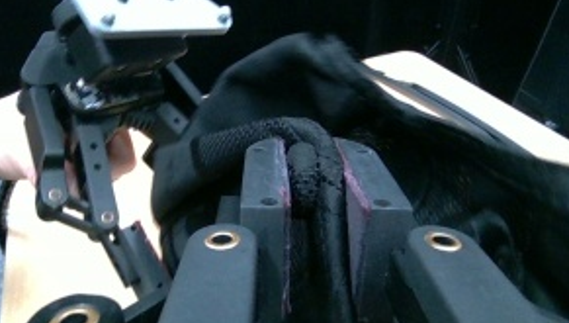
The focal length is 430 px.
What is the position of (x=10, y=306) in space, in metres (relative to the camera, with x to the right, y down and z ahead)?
(-0.222, 0.117, 0.336)

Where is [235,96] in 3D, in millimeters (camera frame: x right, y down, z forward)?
(-17, -22, 144)

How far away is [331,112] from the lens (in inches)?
5.49

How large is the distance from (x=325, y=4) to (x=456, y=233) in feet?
4.006

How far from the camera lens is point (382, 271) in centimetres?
8.0

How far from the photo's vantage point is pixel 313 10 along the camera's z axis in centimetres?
120.0

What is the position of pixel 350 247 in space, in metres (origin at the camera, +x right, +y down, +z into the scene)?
(0.014, 0.018, 0.088)

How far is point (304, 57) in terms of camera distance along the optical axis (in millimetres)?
137

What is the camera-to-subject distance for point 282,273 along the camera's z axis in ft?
0.261

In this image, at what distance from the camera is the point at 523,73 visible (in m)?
1.427

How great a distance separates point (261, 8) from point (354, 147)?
1.105 metres

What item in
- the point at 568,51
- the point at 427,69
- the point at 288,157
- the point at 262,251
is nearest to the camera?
the point at 262,251

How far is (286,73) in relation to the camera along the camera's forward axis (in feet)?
0.461

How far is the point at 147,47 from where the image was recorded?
7.51 inches

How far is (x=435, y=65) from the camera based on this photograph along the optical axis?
67.1 centimetres

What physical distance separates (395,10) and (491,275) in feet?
4.508

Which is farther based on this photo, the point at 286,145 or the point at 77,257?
the point at 77,257

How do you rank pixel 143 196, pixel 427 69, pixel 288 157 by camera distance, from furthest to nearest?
pixel 427 69 → pixel 143 196 → pixel 288 157

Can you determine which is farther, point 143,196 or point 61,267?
point 143,196

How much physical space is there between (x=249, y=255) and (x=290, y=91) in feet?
0.280

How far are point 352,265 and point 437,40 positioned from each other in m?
1.483

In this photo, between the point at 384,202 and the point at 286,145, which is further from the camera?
the point at 286,145
